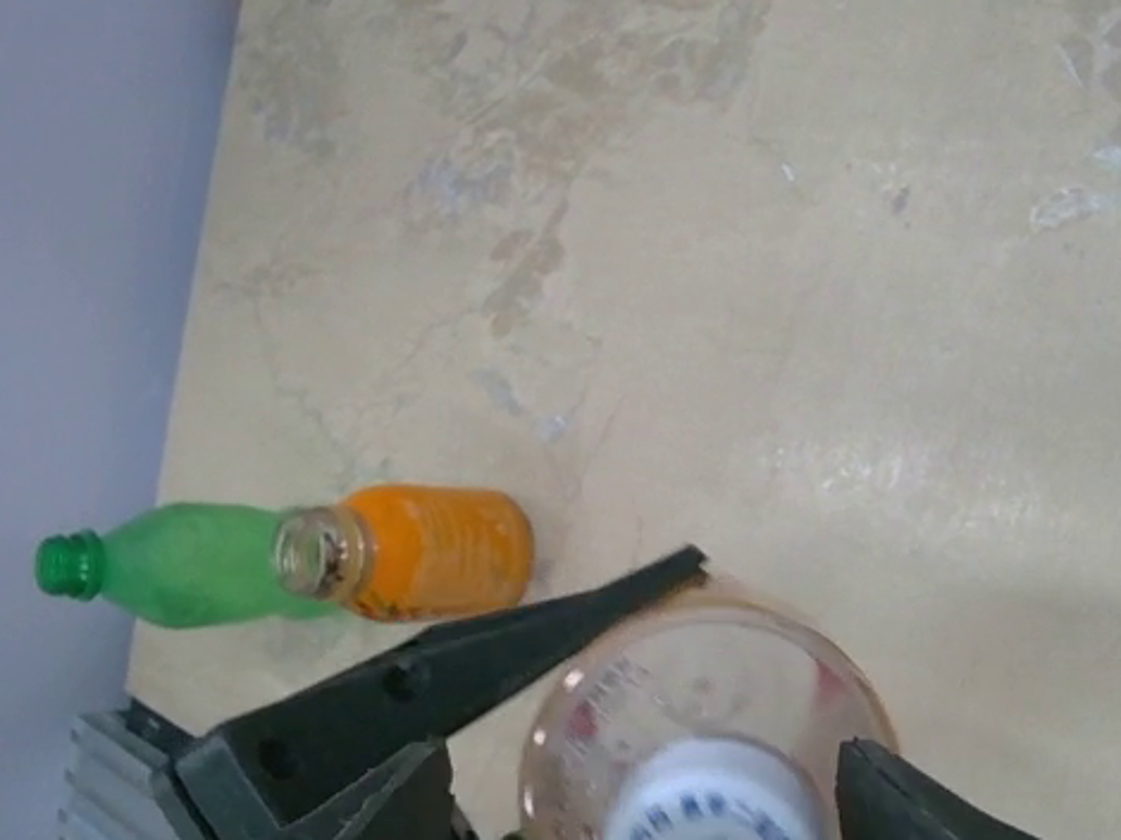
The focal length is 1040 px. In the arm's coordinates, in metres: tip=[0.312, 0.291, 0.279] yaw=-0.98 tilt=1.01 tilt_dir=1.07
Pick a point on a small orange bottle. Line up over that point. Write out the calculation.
Small orange bottle: at (420, 552)
Where the gripper would land: (1086, 690)
Error right in the picture ≈ -0.249 m
Error up in the picture ≈ 0.055 m
Picture right, in the arm's axes = (cos(yaw), sin(yaw)) = (cos(-0.98), sin(-0.98)) = (0.557, -0.830)
Picture up, in the arm's axes = (-sin(yaw), cos(yaw)) = (0.830, 0.557)
Move = error right · picture right + error up · picture up = -0.249 · (0.557, -0.830) + 0.055 · (0.830, 0.557) = (-0.093, 0.237) m
Goal = tip + move = (0.312, 0.291) + (-0.093, 0.237) = (0.219, 0.528) m
Distance to move = √((-0.093)² + 0.237²) = 0.255 m
Lined up before the move (within 0.02 m)? 0.255 ≥ 0.02, so no
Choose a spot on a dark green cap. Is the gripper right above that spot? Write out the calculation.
Dark green cap: at (70, 552)
Where the gripper would land: (1086, 690)
Error right in the picture ≈ -0.385 m
Error up in the picture ≈ 0.057 m
Picture right, in the arm's axes = (cos(yaw), sin(yaw)) = (cos(-0.98), sin(-0.98)) = (0.557, -0.830)
Picture up, in the arm's axes = (-sin(yaw), cos(yaw)) = (0.830, 0.557)
Move = error right · picture right + error up · picture up = -0.385 · (0.557, -0.830) + 0.057 · (0.830, 0.557) = (-0.167, 0.351) m
Goal = tip + move = (0.312, 0.291) + (-0.167, 0.351) = (0.145, 0.642) m
Distance to move = √((-0.167)² + 0.351²) = 0.389 m
Lined up (within 0.02 m)? 0.389 ≥ 0.02, so no
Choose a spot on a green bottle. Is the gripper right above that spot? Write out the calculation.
Green bottle: at (182, 566)
Where the gripper would land: (1086, 690)
Error right in the picture ≈ -0.373 m
Error up in the picture ≈ 0.053 m
Picture right, in the arm's axes = (cos(yaw), sin(yaw)) = (cos(-0.98), sin(-0.98)) = (0.557, -0.830)
Picture up, in the arm's axes = (-sin(yaw), cos(yaw)) = (0.830, 0.557)
Move = error right · picture right + error up · picture up = -0.373 · (0.557, -0.830) + 0.053 · (0.830, 0.557) = (-0.164, 0.339) m
Goal = tip + move = (0.312, 0.291) + (-0.164, 0.339) = (0.148, 0.630) m
Distance to move = √((-0.164)² + 0.339²) = 0.377 m
Lined up (within 0.02 m)? 0.377 ≥ 0.02, so no
